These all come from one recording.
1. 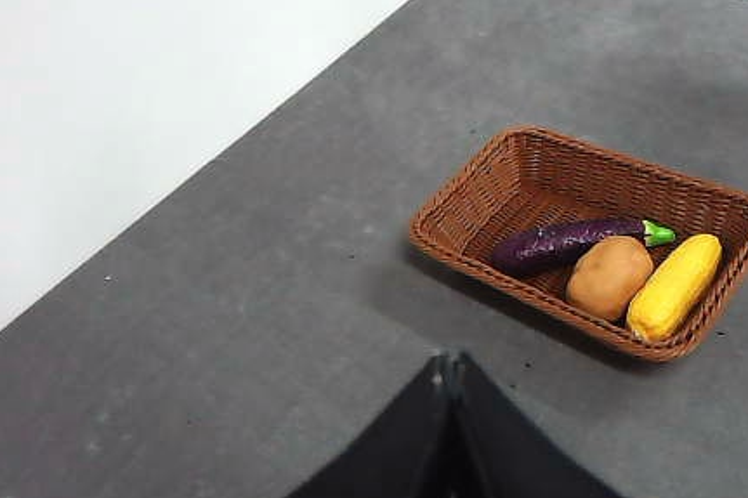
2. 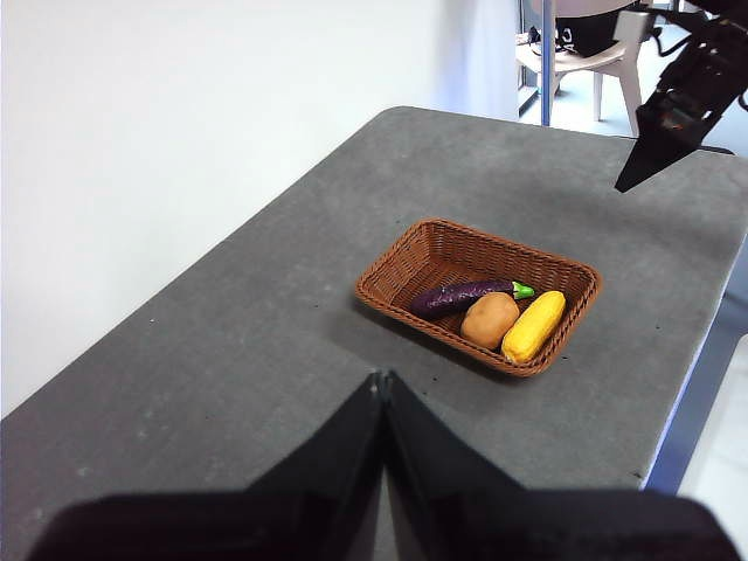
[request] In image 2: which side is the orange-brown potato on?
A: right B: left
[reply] A
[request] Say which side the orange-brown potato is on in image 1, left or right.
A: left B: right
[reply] B
